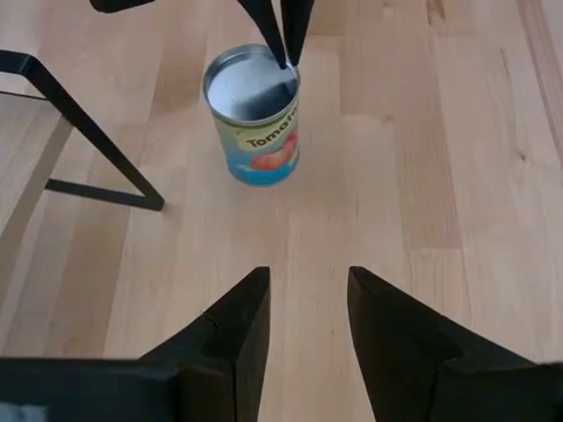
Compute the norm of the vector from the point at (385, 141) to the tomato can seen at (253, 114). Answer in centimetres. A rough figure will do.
15
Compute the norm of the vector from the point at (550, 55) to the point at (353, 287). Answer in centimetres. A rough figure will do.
42
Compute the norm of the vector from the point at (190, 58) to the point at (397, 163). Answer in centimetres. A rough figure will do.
24
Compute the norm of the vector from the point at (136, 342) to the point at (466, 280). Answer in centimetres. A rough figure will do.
26
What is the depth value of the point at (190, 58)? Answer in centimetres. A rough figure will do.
40
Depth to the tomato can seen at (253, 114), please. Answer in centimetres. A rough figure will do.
25
